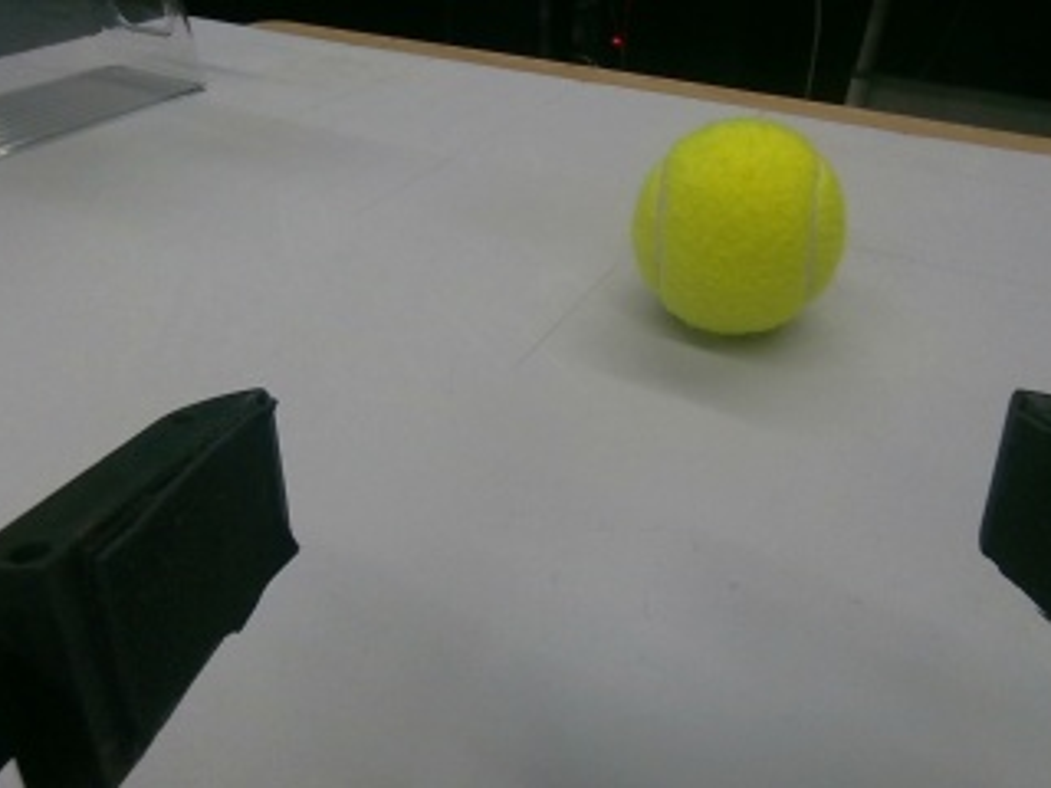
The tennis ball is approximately 0.060 m in width.
